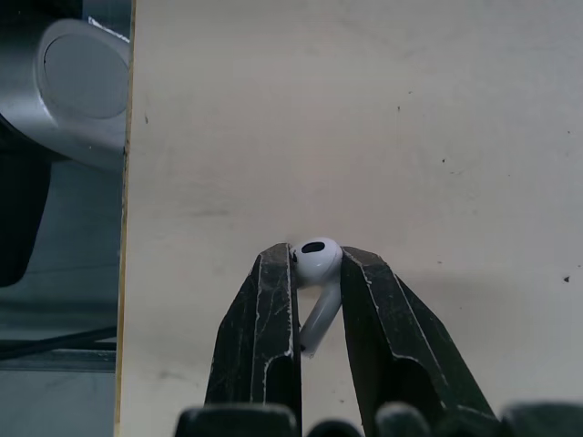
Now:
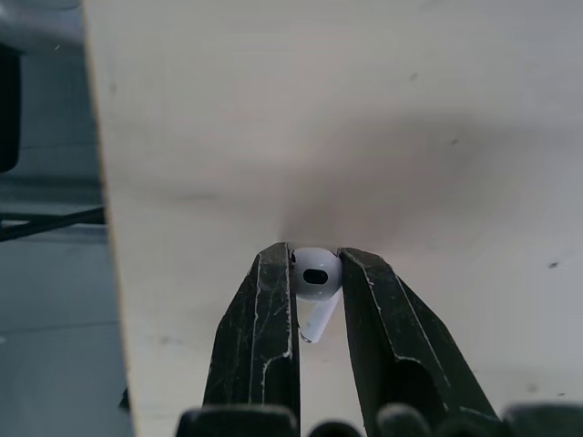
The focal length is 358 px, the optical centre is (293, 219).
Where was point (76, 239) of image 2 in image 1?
[64, 368]
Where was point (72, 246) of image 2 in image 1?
[57, 376]
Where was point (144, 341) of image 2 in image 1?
[140, 373]
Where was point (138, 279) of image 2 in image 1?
[143, 296]
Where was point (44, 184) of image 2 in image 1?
[42, 308]
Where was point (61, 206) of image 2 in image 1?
[55, 331]
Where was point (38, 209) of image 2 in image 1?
[30, 336]
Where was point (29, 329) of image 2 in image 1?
out of view
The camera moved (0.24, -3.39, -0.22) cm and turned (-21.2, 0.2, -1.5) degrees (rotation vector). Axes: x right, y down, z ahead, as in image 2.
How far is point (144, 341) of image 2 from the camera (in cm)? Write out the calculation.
In image 1: (140, 373)
Lens distortion: small
With the camera's turn undone = (140, 373) rotated by (21.2, -0.2, 1.5) degrees = (149, 228)
Disparity in y = 228 - 341 = -113 px
Pixels from centre = 228 - 219 = 9 px
Depth = (focal length × move down - pixels from centre × move ahead) / disparity = (358 × (-3.39) - 9 × (-0.22)) / (-113) = (-1213.62 - (-1.98)) / (-113) = -1211.64 / (-113) = 10.7 cm
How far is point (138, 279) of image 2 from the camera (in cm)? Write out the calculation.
In image 1: (143, 296)
Lens distortion: small
With the camera's turn undone = (143, 296) rotated by (21.2, -0.2, 1.5) degrees = (143, 158)
Disparity in y = 158 - 279 = -121 px
Pixels from centre = 158 - 219 = -61 px
Depth = (focal length × move down - pixels from centre × move ahead) / disparity = (358 × (-3.39) - (-61) × (-0.22)) / (-121) = (-1213.62 - 13.42) / (-121) = -1227.04 / (-121) = 10.1 cm
